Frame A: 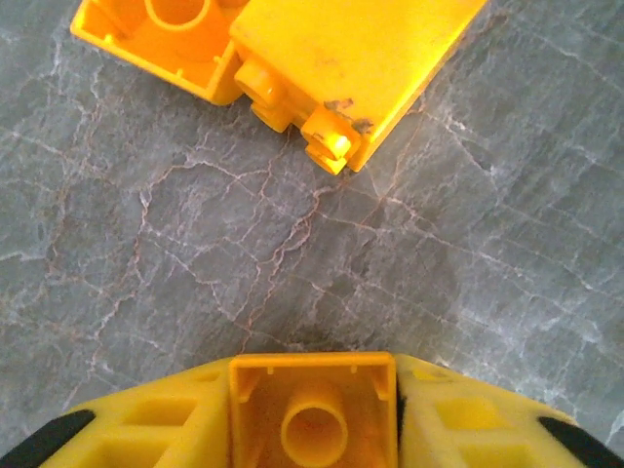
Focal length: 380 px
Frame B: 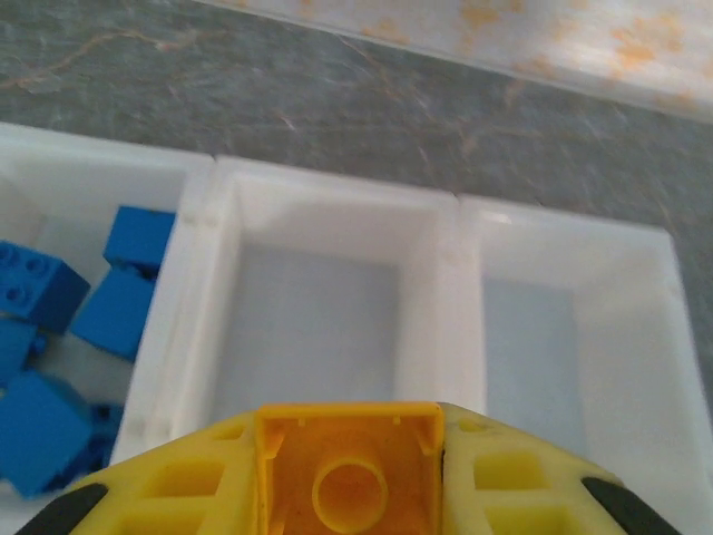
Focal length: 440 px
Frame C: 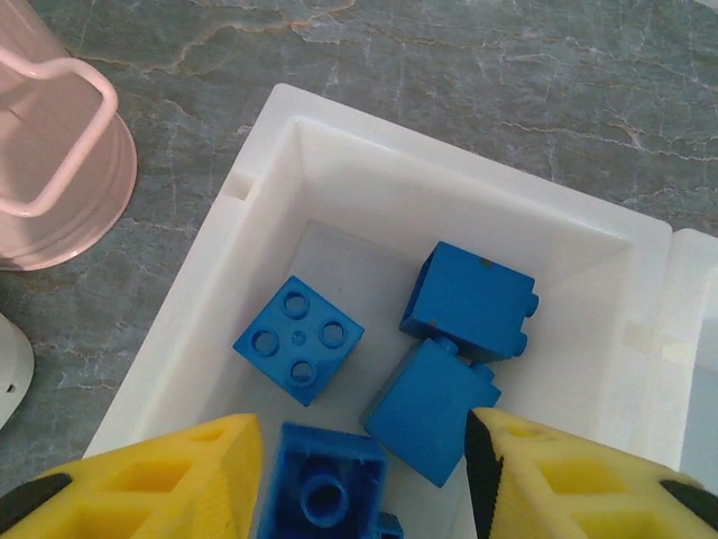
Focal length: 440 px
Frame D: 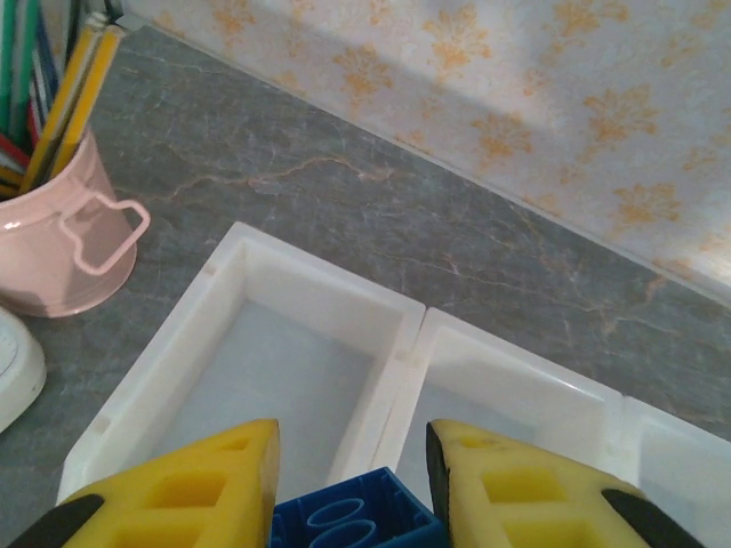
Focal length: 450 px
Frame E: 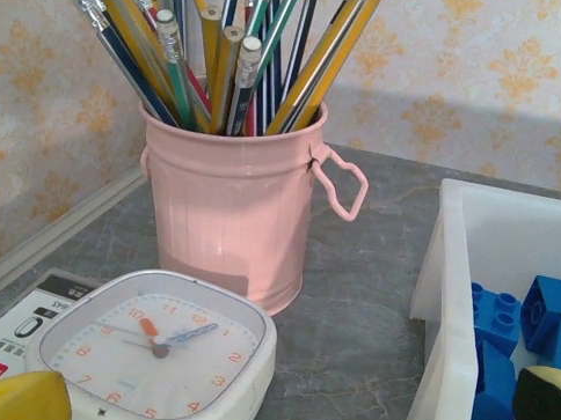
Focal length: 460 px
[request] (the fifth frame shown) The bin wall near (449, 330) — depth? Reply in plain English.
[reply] 15.9 cm or so.
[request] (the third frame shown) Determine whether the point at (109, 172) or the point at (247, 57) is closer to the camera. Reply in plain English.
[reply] The point at (109, 172) sits closer.
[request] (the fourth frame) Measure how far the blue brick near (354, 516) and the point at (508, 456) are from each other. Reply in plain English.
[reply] Roughly 3.5 cm in a straight line.
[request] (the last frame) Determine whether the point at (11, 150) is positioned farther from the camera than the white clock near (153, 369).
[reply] yes
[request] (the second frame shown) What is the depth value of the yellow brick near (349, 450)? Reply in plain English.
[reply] It's 8.8 cm away.
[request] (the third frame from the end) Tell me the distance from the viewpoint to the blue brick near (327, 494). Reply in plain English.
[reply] 12.1 cm.
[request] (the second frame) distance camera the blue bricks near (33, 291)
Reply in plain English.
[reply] It's roughly 20.9 cm from the lens.
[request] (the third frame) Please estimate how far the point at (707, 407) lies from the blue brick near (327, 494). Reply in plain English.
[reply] Looks like 16.7 cm.
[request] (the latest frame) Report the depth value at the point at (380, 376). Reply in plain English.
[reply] That's 23.4 cm.
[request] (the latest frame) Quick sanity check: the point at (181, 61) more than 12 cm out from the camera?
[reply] yes
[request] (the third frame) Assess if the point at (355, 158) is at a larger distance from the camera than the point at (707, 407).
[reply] no
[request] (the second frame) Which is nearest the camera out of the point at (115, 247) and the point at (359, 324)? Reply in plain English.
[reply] Going with the point at (115, 247).
